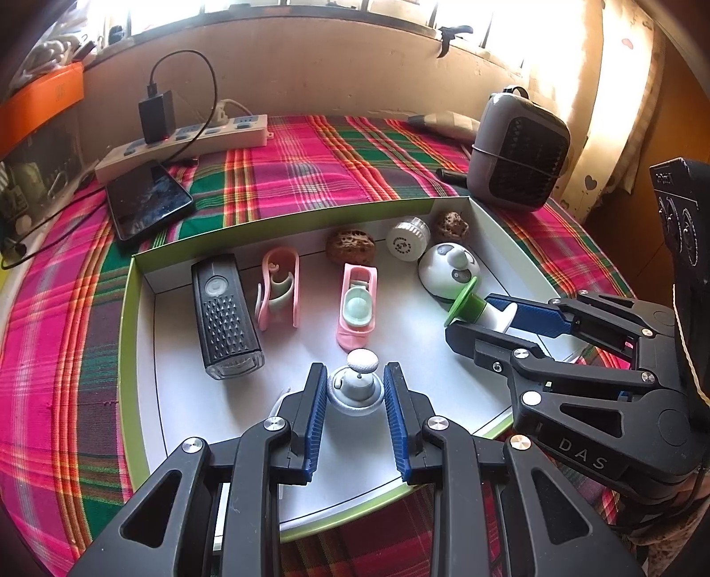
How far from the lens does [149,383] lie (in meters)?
0.104

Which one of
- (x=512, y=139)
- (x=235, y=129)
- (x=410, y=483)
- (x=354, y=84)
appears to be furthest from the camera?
(x=354, y=84)

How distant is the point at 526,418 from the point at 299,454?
0.074 metres

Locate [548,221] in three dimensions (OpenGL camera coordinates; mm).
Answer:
(261, 109, -291)

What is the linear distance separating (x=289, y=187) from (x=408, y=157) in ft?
0.587

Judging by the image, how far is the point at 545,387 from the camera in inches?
3.34

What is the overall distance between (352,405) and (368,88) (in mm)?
527

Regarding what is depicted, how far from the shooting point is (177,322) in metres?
0.133

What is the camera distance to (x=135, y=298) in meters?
0.108

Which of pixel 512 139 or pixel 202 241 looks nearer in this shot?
pixel 202 241

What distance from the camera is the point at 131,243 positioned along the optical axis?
6.30 inches

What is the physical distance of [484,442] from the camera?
0.232 ft

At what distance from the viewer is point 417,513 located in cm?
9.5

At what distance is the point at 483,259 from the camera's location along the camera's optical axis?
0.198m

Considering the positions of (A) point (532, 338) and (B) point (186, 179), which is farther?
(B) point (186, 179)

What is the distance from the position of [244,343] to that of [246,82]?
460mm

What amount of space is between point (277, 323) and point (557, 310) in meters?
0.155

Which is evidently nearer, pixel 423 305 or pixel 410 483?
pixel 410 483

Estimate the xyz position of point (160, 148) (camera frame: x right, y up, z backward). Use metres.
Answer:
(-0.238, 0.189, -0.232)

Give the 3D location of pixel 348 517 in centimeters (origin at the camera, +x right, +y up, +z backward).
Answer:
(-0.2, -6.5, -6.4)

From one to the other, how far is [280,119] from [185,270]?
0.351 metres

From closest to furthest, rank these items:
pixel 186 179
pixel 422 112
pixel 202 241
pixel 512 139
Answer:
pixel 202 241 → pixel 512 139 → pixel 186 179 → pixel 422 112

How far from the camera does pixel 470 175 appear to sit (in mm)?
254
